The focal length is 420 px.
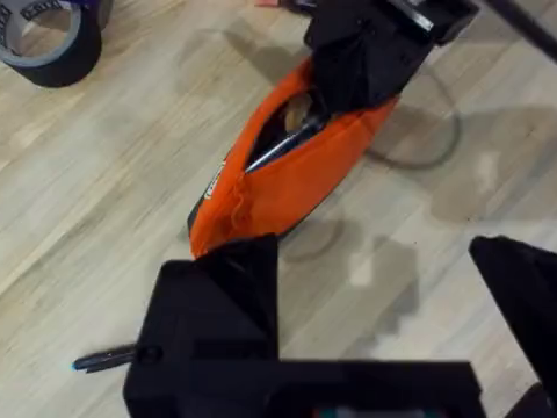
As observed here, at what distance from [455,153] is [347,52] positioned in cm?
17.7

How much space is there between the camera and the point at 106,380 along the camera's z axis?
0.400m

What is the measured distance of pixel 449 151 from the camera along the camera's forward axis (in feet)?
1.412

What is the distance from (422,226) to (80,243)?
33.8 cm

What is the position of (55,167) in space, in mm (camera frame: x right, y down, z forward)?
(-223, -41, 422)

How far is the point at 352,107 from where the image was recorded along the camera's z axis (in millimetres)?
352

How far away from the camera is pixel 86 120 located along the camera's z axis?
1.404ft

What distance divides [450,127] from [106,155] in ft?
1.150

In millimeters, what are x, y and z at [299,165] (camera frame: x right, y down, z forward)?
(17, -35, 339)

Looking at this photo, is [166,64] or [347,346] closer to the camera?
[347,346]

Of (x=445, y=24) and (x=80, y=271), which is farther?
(x=80, y=271)

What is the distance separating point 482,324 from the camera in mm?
412

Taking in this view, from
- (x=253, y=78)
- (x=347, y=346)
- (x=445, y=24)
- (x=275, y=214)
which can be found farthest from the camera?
(x=253, y=78)

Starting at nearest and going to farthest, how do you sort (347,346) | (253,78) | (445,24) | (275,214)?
1. (445,24)
2. (275,214)
3. (347,346)
4. (253,78)

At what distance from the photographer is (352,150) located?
368mm

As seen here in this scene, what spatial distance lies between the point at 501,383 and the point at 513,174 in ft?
0.675

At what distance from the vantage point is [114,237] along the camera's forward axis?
415 millimetres

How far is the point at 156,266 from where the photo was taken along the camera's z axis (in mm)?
413

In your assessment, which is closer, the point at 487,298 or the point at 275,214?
the point at 275,214

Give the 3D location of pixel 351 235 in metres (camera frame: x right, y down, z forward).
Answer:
(0.072, 0.026, 0.419)

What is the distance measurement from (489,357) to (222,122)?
350 millimetres

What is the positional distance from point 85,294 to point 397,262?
30.6 cm

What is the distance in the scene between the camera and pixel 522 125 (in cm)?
43.5
